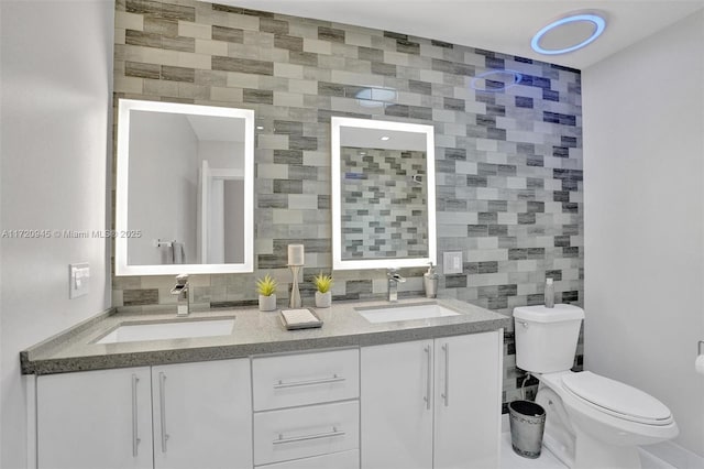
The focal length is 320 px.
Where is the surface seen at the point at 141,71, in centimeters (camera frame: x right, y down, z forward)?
(-105, -81, 160)

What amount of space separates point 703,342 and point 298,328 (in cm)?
209

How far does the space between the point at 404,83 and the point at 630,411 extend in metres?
2.07

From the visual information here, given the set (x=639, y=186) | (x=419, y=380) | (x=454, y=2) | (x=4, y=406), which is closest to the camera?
(x=4, y=406)

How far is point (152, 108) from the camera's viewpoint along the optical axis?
162cm

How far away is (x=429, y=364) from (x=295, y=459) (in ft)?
2.10

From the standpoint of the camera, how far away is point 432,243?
2018 millimetres

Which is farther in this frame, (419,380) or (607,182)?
(607,182)

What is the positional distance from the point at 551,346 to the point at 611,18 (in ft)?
6.34

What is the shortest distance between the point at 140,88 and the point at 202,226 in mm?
736

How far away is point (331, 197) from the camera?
185 cm

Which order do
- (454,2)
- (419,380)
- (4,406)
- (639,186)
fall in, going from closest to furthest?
(4,406) → (419,380) → (454,2) → (639,186)

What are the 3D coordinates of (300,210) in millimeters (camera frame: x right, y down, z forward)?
(-286, -132, 1802)

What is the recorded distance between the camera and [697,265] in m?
1.75

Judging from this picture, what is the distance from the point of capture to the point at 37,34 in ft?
3.43

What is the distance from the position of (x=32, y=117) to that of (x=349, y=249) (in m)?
1.39

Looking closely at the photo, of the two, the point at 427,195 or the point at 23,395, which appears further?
the point at 427,195

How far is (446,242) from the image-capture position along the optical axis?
6.73 ft

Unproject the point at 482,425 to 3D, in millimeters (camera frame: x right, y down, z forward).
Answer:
(595, 871, 1473)

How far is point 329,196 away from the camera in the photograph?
6.07ft

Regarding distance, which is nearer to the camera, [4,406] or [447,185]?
[4,406]

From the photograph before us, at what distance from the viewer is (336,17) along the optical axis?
1.80 metres

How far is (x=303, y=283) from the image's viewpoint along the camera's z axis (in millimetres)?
1802
